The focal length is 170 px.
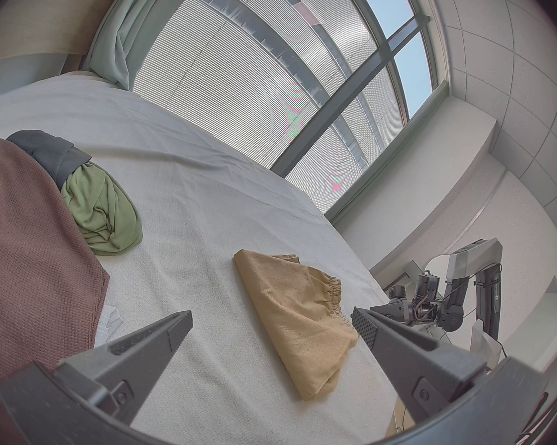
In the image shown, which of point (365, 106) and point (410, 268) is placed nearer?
point (365, 106)

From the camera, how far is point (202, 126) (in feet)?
3.25

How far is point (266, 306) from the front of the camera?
0.779ft

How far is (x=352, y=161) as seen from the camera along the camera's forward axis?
1.80m

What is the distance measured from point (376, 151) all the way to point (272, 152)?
1355mm

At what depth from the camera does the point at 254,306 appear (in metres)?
0.25

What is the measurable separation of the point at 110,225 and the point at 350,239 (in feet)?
7.34

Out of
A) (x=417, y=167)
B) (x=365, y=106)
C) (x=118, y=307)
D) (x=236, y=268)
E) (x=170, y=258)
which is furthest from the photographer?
(x=417, y=167)

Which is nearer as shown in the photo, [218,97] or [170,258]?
[170,258]

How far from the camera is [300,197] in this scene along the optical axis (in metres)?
1.37

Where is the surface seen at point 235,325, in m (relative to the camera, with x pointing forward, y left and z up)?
(0.208, 0.057, -0.140)

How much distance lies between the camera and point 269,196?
0.76m

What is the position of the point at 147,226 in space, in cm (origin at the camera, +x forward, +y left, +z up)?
(21.7, 19.7, -0.5)

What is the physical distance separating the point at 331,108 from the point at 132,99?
1.41 m

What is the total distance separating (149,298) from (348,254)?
3.494 feet

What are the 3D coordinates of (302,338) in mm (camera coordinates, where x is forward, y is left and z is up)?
(221, -37, -171)

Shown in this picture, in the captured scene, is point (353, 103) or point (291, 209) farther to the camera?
point (353, 103)

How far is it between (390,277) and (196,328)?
9.243 feet

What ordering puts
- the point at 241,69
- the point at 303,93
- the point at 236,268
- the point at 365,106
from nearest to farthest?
the point at 236,268, the point at 241,69, the point at 303,93, the point at 365,106

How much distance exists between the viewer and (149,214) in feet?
0.77

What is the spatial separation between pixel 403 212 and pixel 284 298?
209.3 centimetres

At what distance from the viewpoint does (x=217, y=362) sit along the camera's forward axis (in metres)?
0.15

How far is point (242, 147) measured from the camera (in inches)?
49.52
